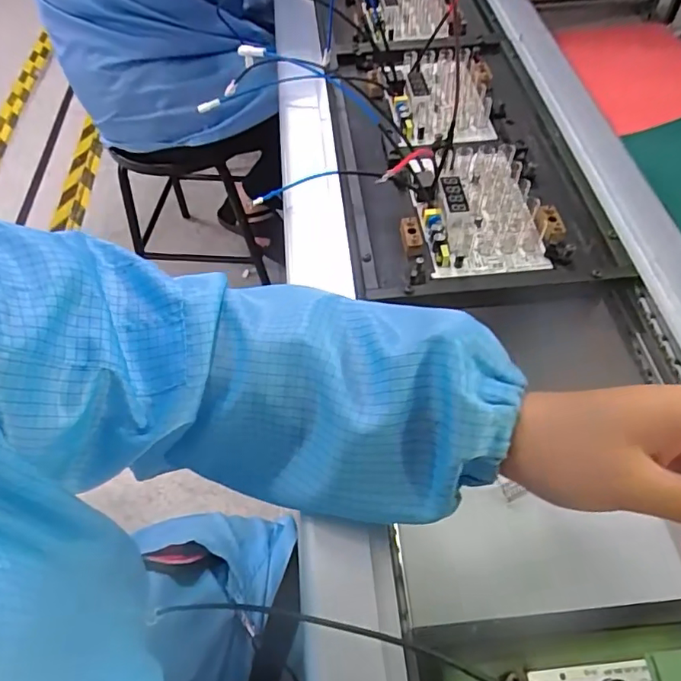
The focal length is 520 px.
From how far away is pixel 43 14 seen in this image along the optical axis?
82.3 cm

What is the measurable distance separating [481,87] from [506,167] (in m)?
0.11

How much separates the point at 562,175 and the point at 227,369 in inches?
13.49

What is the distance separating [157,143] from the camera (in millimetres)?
940

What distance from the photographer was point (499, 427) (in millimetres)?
228

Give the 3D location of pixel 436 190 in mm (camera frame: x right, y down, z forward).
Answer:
(79, -123, 425)

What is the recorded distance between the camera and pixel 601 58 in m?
0.69

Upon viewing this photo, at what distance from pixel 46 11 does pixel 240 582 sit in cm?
89.2

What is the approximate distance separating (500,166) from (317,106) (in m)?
0.21

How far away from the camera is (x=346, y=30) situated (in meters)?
0.57

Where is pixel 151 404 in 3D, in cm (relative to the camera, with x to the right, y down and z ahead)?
(-9.9, 3.4, 27.1)

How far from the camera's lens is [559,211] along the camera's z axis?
421 millimetres

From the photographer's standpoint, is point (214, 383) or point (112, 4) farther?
point (112, 4)

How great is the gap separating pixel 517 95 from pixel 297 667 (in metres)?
0.55

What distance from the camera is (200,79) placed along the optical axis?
899 mm

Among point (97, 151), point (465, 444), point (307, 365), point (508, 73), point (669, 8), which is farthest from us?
point (97, 151)

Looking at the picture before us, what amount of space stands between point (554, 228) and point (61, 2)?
0.82m

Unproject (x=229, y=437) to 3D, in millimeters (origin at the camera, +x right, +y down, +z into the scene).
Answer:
(-60, 52, 280)

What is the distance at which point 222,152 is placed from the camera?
0.98m

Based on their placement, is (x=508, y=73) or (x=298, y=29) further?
(x=298, y=29)

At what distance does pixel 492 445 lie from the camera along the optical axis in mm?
229

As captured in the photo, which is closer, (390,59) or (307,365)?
(307,365)

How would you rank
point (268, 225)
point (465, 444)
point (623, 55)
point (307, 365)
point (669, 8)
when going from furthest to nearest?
1. point (268, 225)
2. point (669, 8)
3. point (623, 55)
4. point (307, 365)
5. point (465, 444)
